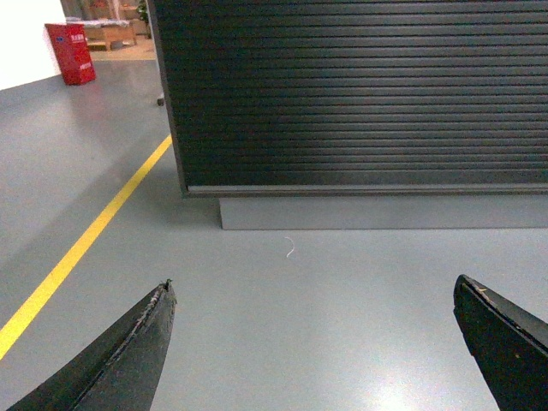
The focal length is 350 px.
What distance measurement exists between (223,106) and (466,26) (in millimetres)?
607

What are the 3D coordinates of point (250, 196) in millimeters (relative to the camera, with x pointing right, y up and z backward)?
(-92, 51, -1027)

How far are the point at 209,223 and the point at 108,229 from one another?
0.339m

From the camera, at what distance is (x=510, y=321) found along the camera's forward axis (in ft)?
0.253

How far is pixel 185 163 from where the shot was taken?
996 millimetres

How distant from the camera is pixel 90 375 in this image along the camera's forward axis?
67 millimetres

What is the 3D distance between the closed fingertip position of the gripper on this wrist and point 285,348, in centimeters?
70.8

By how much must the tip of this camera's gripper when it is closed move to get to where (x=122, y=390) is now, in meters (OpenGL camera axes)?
(-0.043, -0.016, 0.025)

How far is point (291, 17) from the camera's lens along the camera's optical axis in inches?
30.81

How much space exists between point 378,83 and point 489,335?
86.7 cm

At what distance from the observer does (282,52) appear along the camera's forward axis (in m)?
0.822

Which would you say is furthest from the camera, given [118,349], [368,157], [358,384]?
[368,157]

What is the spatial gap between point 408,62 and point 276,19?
1.076 ft

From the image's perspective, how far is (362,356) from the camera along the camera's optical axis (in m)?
0.730

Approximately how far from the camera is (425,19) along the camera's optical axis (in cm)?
77.8

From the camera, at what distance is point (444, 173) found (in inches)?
38.06

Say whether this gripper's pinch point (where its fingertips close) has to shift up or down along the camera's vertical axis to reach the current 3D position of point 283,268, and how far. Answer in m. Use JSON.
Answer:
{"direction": "down", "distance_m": 0.132}

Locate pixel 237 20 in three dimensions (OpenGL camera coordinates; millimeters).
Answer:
(-101, 447, -791)

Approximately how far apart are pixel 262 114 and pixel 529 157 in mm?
736

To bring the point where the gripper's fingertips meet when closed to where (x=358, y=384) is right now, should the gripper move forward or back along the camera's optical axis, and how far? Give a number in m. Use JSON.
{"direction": "forward", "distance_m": 0.581}

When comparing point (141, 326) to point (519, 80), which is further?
point (519, 80)

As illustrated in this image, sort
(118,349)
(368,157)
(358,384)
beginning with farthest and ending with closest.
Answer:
1. (368,157)
2. (358,384)
3. (118,349)

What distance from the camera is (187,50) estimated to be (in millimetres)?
832

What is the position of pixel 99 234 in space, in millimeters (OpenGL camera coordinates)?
(-604, -68, -1141)

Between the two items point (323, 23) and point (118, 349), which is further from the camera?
point (323, 23)

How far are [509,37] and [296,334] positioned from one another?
84.6 cm

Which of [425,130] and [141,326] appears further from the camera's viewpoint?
[425,130]
